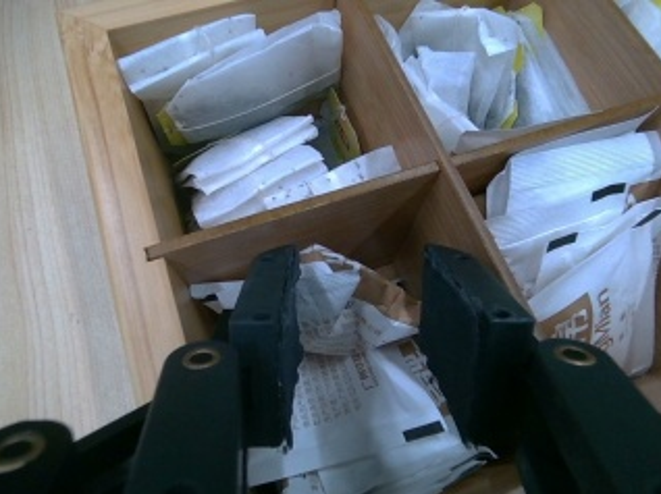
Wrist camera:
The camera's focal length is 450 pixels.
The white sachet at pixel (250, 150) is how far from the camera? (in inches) Approximately 5.2 in
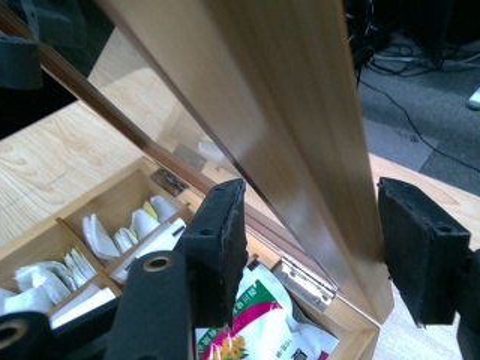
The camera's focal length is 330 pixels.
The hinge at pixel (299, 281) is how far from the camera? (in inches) Approximately 7.3 in
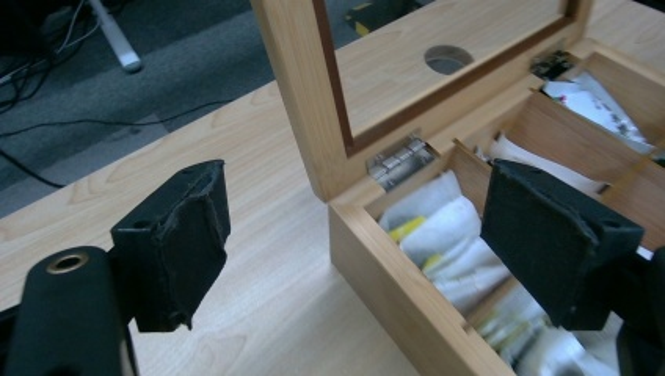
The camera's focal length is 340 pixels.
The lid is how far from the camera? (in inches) Approximately 12.5 in
